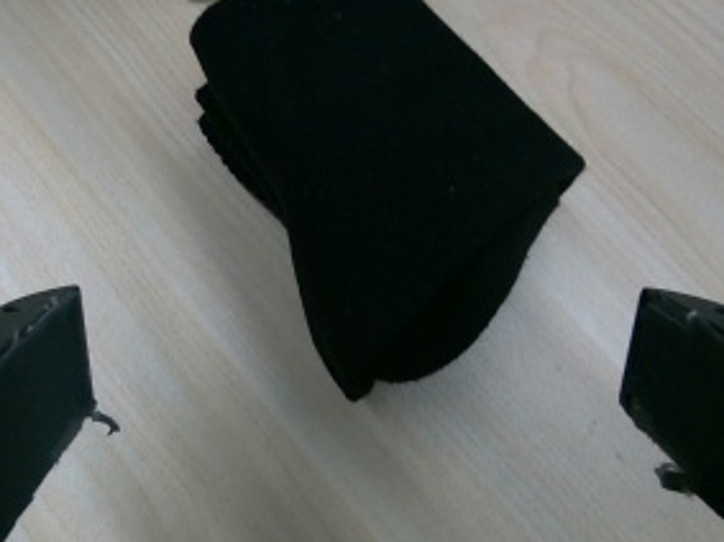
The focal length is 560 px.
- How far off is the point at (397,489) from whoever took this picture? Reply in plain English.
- The point at (397,489) has a depth from the camera of 14.1 centimeters.
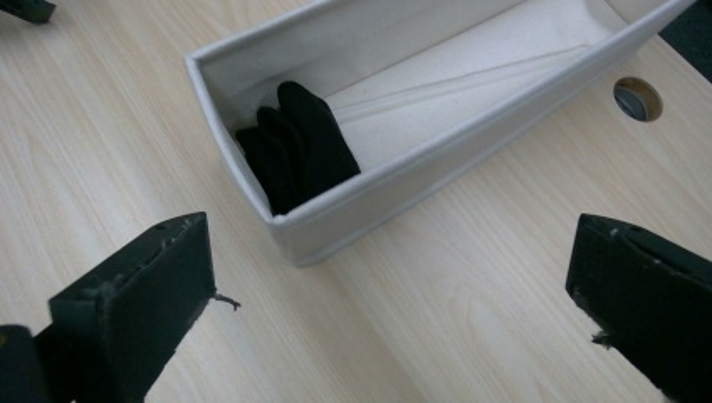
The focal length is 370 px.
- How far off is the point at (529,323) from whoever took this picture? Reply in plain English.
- The point at (529,323) has a depth from the camera of 26.1 centimeters.
